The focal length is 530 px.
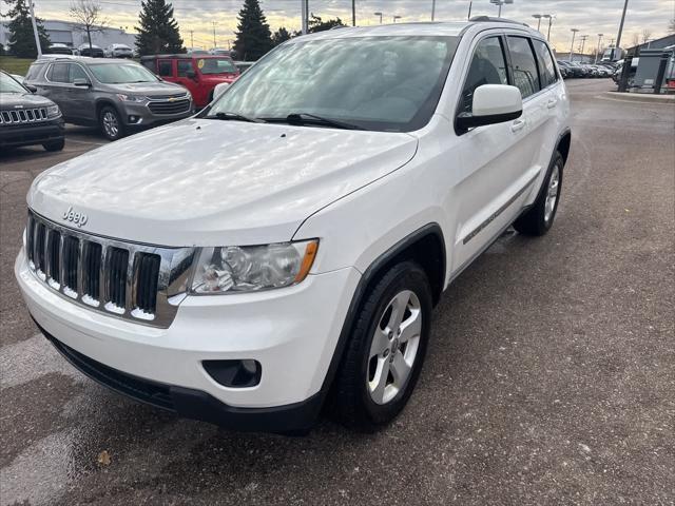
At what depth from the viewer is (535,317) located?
3.60 m

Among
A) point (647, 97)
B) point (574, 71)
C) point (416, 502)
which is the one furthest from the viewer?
point (574, 71)

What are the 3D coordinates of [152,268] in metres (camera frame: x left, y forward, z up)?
(0.66, 1.89, -0.05)

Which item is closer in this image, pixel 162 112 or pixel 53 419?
pixel 53 419

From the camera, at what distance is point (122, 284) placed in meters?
1.96

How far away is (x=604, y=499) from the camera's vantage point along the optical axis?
6.98 feet

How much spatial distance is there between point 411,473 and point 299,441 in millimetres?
547

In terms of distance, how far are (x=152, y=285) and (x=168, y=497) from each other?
94 cm

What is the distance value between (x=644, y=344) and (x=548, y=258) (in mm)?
1459

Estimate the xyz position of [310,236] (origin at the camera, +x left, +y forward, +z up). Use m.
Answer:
(0.09, 1.87, 0.06)

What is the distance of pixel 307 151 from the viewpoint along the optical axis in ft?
7.95

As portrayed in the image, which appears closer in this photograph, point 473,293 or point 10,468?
point 10,468

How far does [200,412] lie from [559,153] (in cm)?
440

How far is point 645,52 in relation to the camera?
23797 millimetres

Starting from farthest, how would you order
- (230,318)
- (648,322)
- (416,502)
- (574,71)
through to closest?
(574,71)
(648,322)
(416,502)
(230,318)

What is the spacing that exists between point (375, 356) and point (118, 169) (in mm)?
1417

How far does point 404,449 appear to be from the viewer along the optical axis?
242 centimetres

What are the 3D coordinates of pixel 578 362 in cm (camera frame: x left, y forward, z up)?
(-139, 308, -63)

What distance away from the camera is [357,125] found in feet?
9.00

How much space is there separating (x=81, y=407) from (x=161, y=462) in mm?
684

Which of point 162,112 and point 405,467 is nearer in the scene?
point 405,467

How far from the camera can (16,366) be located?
123 inches

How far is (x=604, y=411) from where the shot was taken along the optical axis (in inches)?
104
